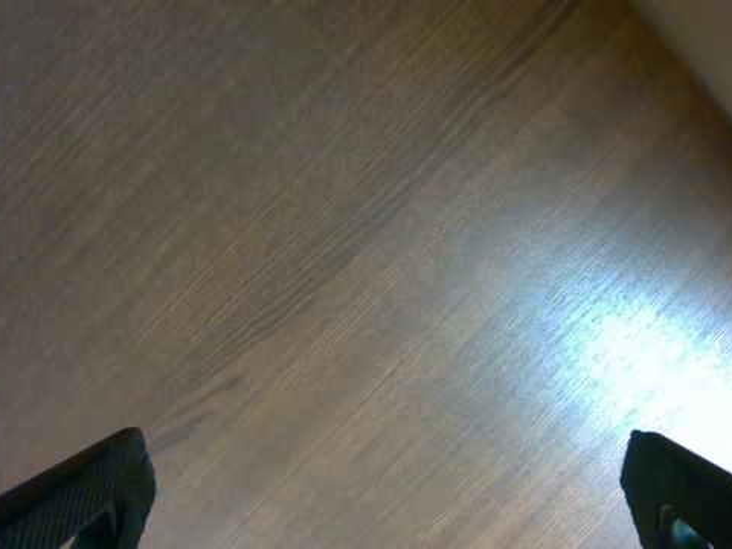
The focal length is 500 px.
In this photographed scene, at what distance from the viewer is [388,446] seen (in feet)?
1.173

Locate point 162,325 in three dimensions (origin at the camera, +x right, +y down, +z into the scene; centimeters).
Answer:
(-13.4, 3.4, 33.5)

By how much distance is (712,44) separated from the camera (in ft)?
0.996

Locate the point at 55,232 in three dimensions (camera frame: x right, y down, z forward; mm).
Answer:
(-197, -27, 323)

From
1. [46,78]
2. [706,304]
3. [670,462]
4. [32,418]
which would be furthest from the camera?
[706,304]

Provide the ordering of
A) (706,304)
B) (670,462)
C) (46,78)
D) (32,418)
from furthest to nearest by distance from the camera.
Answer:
1. (706,304)
2. (32,418)
3. (46,78)
4. (670,462)

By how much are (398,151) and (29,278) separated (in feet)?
0.826

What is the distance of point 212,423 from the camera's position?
346 millimetres

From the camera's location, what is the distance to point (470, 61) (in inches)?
12.89

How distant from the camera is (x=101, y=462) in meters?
0.081

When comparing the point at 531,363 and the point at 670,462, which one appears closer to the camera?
the point at 670,462

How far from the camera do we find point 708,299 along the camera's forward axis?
1.186 ft

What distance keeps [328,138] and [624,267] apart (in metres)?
0.232

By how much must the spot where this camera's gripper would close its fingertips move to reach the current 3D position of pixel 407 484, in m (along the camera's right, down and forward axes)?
(0.026, 0.120, 0.267)

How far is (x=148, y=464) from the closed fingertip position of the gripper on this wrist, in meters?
0.047

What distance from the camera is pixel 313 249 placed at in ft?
1.102

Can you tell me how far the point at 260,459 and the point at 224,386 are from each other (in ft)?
0.192

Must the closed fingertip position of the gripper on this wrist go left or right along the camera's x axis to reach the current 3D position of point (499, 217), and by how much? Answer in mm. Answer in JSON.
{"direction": "right", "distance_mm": 89}

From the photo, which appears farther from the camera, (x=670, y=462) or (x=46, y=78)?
(x=46, y=78)

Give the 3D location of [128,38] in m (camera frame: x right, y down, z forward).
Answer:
(-0.146, -0.146, 0.311)

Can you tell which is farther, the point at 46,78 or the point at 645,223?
the point at 645,223

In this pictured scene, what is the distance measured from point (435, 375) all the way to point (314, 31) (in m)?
0.246

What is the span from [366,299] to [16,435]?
24.9cm

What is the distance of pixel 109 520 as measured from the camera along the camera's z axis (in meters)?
0.084

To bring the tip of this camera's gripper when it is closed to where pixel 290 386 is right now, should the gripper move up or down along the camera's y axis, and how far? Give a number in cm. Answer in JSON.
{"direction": "down", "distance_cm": 4.3}

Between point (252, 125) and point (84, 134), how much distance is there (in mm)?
103

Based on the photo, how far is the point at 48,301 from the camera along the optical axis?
1.077 feet
